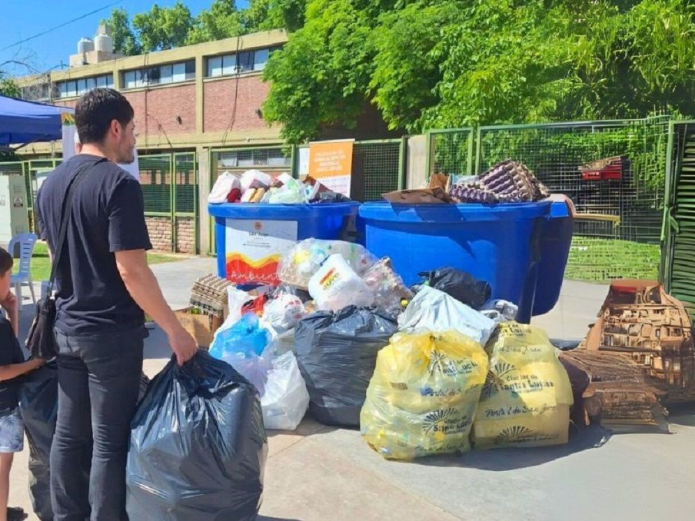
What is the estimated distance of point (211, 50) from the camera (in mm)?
24010

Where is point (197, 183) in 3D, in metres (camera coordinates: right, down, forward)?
(-2.92, -1.50, 12.74)

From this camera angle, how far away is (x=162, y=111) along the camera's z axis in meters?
26.1

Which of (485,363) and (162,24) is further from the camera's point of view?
(162,24)

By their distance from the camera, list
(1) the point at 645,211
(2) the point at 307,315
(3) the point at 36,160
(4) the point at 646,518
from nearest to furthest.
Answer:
1. (4) the point at 646,518
2. (2) the point at 307,315
3. (1) the point at 645,211
4. (3) the point at 36,160

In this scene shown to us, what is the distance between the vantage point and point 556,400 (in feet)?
11.7

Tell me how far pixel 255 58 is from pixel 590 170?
17.2 m

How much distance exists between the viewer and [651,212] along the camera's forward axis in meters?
7.74

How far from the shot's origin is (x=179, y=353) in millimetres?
2441

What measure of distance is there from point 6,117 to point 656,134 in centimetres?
736

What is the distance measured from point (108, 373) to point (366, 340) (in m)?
1.74

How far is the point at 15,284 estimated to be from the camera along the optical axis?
23.2ft

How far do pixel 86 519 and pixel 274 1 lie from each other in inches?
758

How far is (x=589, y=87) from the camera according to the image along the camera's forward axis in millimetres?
9645

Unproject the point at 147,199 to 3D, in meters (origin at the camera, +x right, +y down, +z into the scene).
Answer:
(-4.27, -1.30, 14.00)

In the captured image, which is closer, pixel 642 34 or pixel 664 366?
pixel 664 366

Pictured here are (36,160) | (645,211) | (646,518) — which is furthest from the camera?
(36,160)

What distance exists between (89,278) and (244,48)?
22047 mm

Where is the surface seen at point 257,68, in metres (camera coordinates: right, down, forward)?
(-3.15, -6.72, 22.92)

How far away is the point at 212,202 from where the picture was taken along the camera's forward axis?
530 centimetres

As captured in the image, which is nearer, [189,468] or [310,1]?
[189,468]

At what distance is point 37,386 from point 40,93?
3497cm

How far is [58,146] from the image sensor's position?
28189mm
